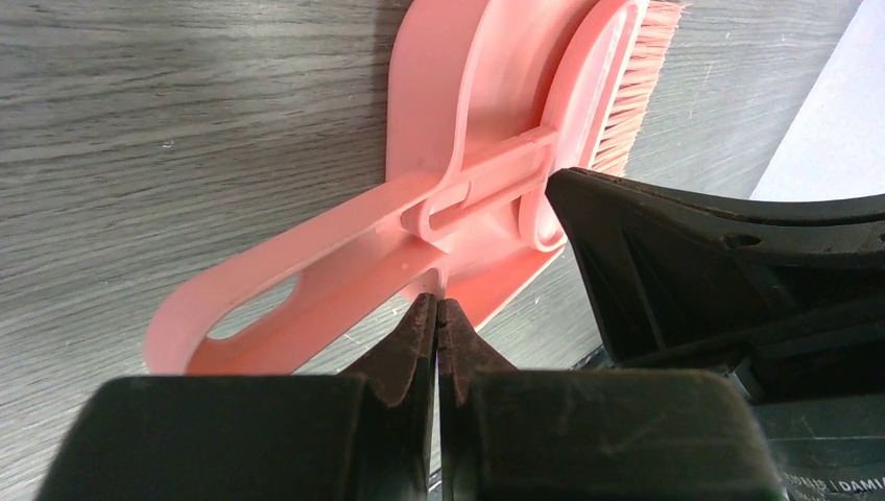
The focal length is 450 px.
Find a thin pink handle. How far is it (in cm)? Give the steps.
Pixel: (355, 258)
Endpoints: (150, 369), (418, 238)
Size in the image = √((418 - 150)² + (369 - 238)²) = 298 px
True size ≈ 7.2 cm
Distance = focal length × true size / size in the image = 450 × 7.2 / 298 = 10.9 cm
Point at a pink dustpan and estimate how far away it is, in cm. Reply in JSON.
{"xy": [508, 65], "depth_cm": 15.7}
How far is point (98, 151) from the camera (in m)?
0.09
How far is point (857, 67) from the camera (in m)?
0.53
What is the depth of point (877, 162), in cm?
54.2
